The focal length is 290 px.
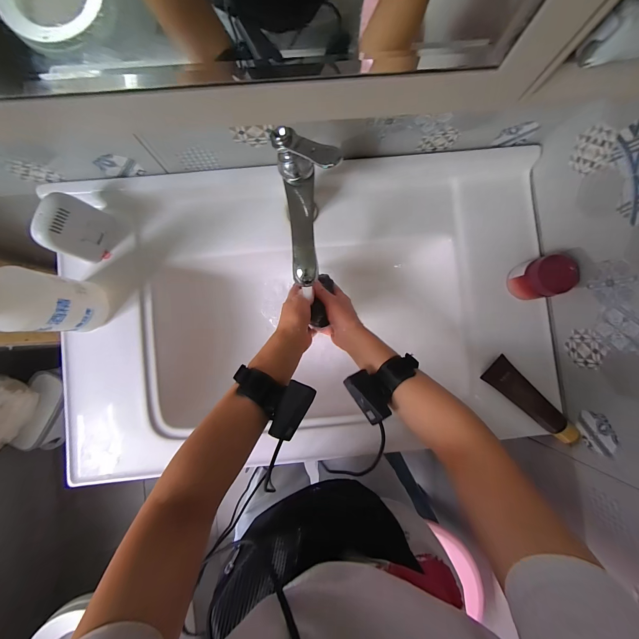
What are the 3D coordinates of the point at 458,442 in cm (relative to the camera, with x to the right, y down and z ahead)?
(15.7, 13.9, 32.2)

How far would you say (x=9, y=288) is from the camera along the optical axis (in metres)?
0.331

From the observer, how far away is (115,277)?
0.469 metres

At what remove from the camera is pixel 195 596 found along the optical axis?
42.8 centimetres

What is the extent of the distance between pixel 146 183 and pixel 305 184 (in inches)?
11.04

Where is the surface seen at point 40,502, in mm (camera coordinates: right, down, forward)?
(-1115, 732, 1142)

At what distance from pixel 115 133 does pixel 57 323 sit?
257 mm

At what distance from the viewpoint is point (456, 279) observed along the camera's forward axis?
1.621ft

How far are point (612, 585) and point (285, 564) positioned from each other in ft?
0.919

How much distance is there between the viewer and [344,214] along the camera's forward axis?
0.492m

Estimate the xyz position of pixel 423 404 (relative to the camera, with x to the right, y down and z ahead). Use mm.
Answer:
(132, 107, 360)

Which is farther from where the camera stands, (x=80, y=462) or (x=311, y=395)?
(x=80, y=462)

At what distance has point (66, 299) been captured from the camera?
0.379 metres

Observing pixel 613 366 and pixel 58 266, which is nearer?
pixel 613 366

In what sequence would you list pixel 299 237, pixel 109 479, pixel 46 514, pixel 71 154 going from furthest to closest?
pixel 46 514 → pixel 109 479 → pixel 71 154 → pixel 299 237

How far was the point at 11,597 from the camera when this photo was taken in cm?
106.6

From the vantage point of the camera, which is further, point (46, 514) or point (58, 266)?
point (46, 514)

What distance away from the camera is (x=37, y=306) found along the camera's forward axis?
1.188 ft

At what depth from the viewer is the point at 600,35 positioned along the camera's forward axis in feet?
0.538

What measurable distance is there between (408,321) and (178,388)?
1.461 feet

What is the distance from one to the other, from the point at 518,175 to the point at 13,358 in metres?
1.422

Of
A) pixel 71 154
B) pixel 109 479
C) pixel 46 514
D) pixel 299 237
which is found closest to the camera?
pixel 299 237

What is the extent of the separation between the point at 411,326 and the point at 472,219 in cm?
21.7
